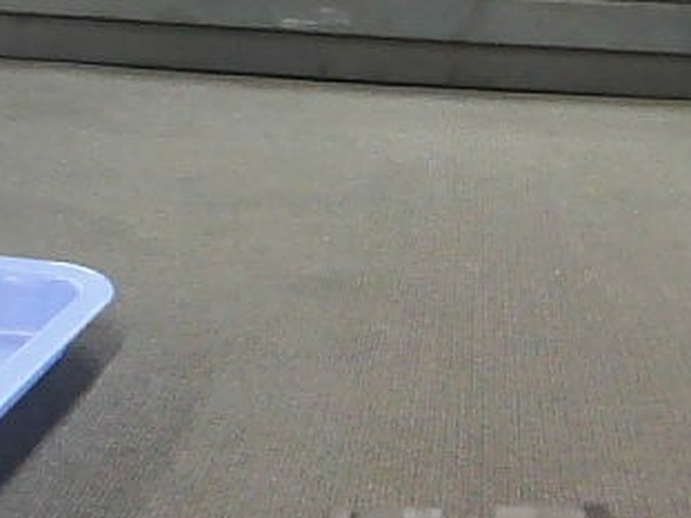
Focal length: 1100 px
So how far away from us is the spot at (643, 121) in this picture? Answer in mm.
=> 878 mm
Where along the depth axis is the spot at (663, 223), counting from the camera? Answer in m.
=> 0.657 m
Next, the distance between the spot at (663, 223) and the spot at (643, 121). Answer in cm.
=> 24.4 cm
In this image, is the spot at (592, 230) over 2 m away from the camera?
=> no
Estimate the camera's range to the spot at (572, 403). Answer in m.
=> 0.453 m
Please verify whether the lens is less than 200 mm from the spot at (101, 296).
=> no
